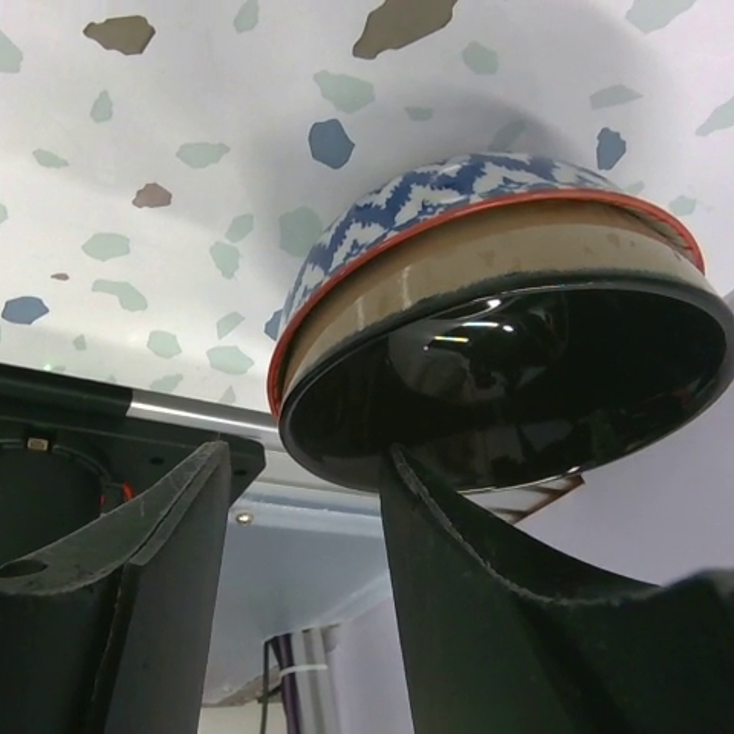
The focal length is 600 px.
> Turning the photo upside down by flipping it top to bottom, on which side would the dark bowl near (526, 383) appear, right or left?
right
> For the dark bowl near (526, 383) to come late in a sideways sweep across the picture, which side should the sweep start on, right or left?
left
